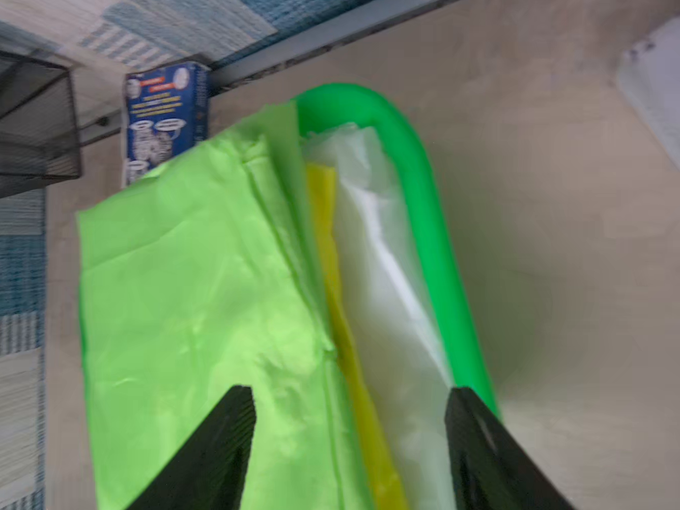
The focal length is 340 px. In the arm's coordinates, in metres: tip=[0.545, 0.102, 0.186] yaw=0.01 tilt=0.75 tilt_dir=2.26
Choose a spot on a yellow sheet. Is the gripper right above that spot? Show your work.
Yellow sheet: at (384, 478)
Where the gripper would land: (432, 347)
Offset right in the image ≈ -0.025 m
Offset up in the image ≈ -0.061 m
Image right, in the arm's axes = (cos(yaw), sin(yaw)) = (cos(0.01), sin(0.01)) = (1.000, 0.010)
Image up, in the arm's axes = (-sin(yaw), cos(yaw)) = (-0.010, 1.000)
Move = offset right × image right + offset up × image up = -0.025 × (1.000, 0.010) + (-0.061) × (-0.010, 1.000) = (-0.024, -0.061) m
New position = tip + move = (0.545, 0.102) + (-0.024, -0.061) = (0.521, 0.041) m
Length of the move = √((-0.024)² + (-0.061)²) = 0.066 m
Lined up (within 0.02 m)? 0.066 ≥ 0.02, so no
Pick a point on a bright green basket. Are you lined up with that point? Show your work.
Bright green basket: at (333, 105)
Where the gripper would land: (432, 347)
Offset right in the image ≈ -0.051 m
Offset up in the image ≈ 0.115 m
Image right, in the arm's axes = (cos(yaw), sin(yaw)) = (cos(0.01), sin(0.01)) = (1.000, 0.010)
Image up, in the arm's axes = (-sin(yaw), cos(yaw)) = (-0.010, 1.000)
Move = offset right × image right + offset up × image up = -0.051 × (1.000, 0.010) + 0.115 × (-0.010, 1.000) = (-0.052, 0.114) m
New position = tip + move = (0.545, 0.102) + (-0.052, 0.114) = (0.493, 0.216) m
Length of the move = √((-0.052)² + 0.114²) = 0.125 m
Lined up (within 0.02 m)? 0.125 ≥ 0.02, so no
